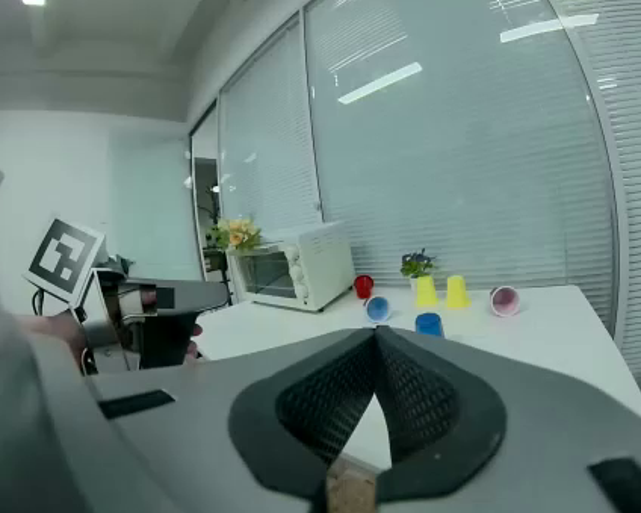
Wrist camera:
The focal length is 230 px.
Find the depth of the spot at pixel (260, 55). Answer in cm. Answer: About 120.0 centimeters.
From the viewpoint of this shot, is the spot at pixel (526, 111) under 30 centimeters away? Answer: no
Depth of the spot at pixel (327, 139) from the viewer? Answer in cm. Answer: The spot at pixel (327, 139) sits about 93.3 centimeters away.
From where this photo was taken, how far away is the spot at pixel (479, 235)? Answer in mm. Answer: The camera is 598 millimeters from the spot at pixel (479, 235).
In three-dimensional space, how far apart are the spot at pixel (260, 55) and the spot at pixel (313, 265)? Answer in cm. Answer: Around 148.9 centimeters.
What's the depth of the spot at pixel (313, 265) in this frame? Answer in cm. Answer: That's 73.0 centimeters.
